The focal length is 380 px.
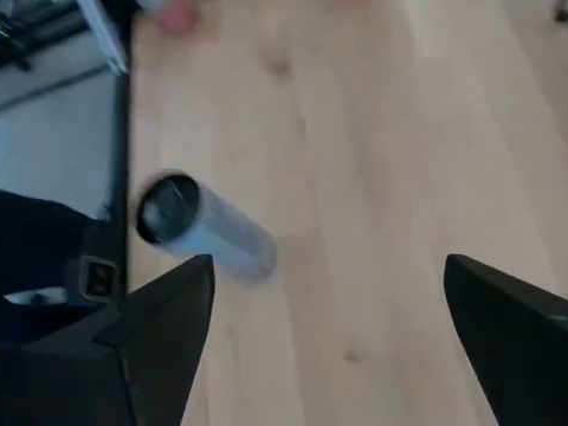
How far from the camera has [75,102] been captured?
59.4 centimetres

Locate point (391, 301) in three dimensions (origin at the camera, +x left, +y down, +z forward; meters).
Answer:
(-0.097, 0.080, 0.347)

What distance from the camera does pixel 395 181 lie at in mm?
380

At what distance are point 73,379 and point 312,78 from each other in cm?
44.6

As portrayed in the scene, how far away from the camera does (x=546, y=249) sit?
1.046 feet

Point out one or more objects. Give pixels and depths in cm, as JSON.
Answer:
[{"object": "shelf", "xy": [329, 266], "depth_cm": 37.5}]

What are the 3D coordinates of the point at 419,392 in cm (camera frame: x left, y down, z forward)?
(-11.3, 15.0, 31.7)

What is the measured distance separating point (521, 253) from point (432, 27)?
0.263 meters

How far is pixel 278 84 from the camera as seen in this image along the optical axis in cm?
46.6

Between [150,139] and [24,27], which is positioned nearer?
[150,139]

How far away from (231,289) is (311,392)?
12.8 centimetres

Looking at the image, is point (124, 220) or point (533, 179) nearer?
point (533, 179)

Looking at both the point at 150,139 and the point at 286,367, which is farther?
the point at 150,139

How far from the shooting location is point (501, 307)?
8.1cm

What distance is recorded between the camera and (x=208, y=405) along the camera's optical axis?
1.218ft

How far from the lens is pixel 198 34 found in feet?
1.773

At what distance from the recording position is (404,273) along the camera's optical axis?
350mm

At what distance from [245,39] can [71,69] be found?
0.310m
